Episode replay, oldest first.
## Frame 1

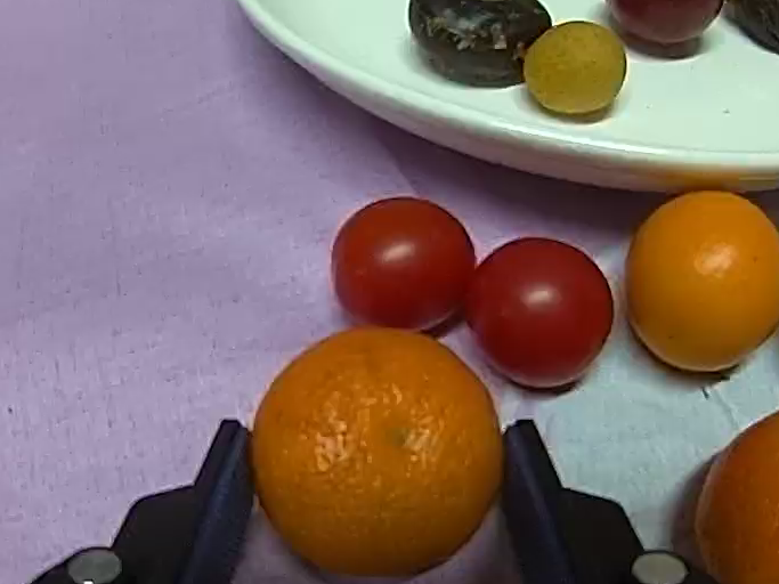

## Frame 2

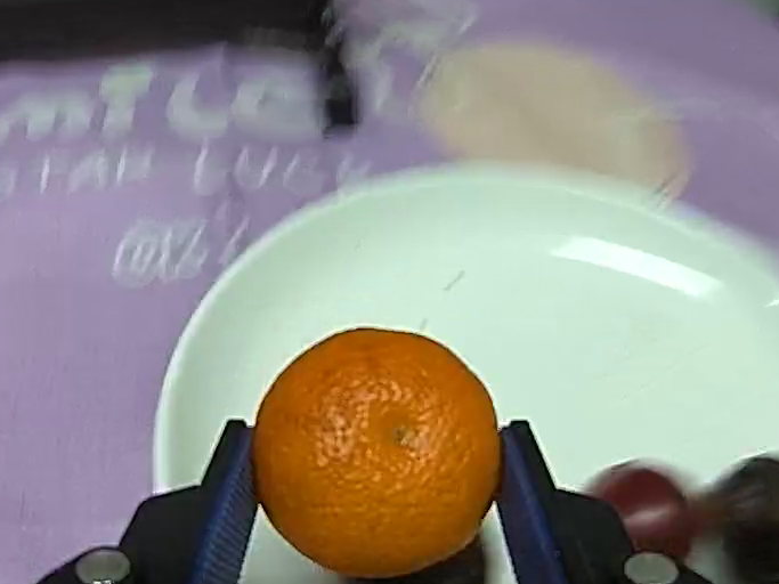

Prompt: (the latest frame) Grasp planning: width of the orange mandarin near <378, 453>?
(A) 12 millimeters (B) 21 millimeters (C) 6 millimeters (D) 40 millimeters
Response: D

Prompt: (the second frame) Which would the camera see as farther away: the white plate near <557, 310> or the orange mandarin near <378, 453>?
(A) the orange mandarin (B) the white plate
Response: B

